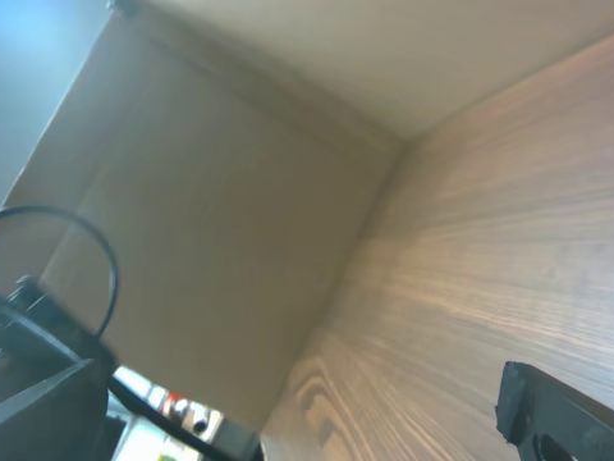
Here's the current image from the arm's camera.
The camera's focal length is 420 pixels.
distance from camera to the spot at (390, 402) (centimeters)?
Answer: ~54.2 centimeters
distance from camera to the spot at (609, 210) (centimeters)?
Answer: ~37.4 centimeters
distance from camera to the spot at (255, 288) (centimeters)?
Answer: ~96.8 centimeters
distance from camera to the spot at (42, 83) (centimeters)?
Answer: ~211.3 centimeters
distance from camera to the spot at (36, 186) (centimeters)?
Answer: ~91.7 centimeters
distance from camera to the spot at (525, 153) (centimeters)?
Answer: ~53.9 centimeters
